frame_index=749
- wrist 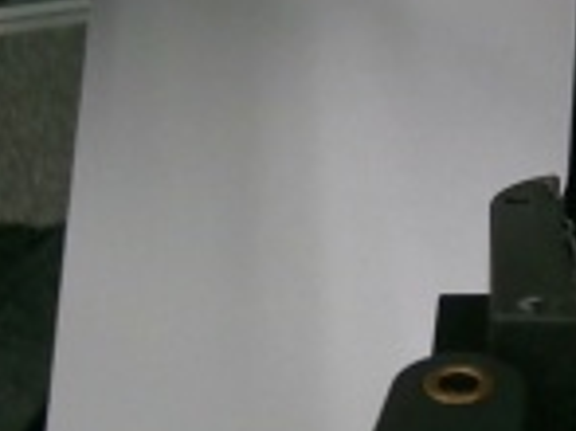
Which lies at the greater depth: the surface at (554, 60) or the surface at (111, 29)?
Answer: the surface at (111, 29)
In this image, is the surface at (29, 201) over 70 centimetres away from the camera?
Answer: yes
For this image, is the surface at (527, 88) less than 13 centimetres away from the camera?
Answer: no
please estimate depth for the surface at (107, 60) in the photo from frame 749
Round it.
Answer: 27 centimetres
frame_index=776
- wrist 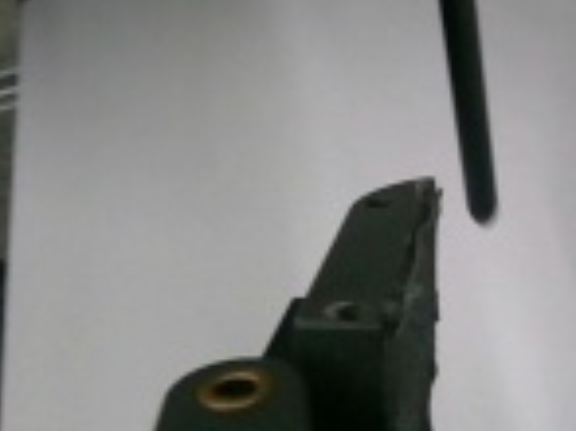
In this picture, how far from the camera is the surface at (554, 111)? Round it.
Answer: 22 centimetres
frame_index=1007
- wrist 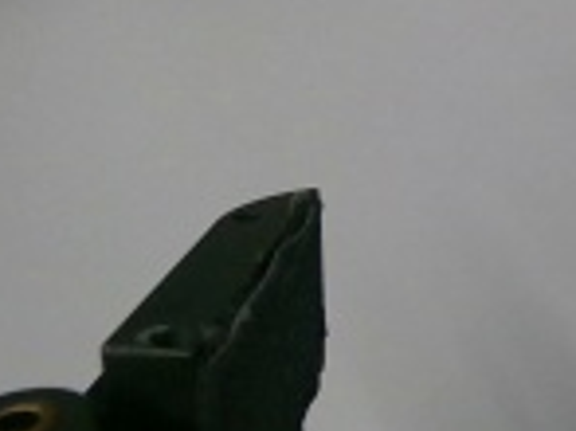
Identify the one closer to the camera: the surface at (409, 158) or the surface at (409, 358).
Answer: the surface at (409, 358)
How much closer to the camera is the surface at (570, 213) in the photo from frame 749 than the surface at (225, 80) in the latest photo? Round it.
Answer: 17 centimetres
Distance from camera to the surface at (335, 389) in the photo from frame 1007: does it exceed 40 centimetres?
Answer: no
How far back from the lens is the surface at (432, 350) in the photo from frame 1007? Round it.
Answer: 19 centimetres
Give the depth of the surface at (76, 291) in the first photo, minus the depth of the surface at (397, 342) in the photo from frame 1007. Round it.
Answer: 4 centimetres
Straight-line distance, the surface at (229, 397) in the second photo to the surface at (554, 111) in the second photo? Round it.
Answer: 17 centimetres
